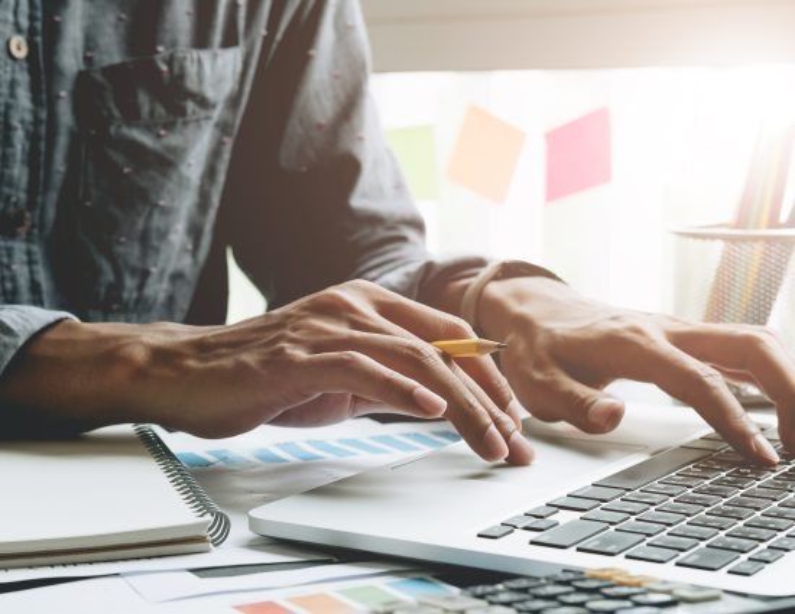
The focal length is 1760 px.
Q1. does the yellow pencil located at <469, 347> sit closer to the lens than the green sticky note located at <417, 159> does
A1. yes

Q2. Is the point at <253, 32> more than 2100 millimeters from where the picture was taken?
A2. no

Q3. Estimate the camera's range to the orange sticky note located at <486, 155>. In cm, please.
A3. ~161.8 centimeters

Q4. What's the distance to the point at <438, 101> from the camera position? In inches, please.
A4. ~64.2 inches

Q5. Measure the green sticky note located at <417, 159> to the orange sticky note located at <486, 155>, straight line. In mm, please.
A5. ~73 millimeters

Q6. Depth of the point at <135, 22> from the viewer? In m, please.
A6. ~1.454 meters

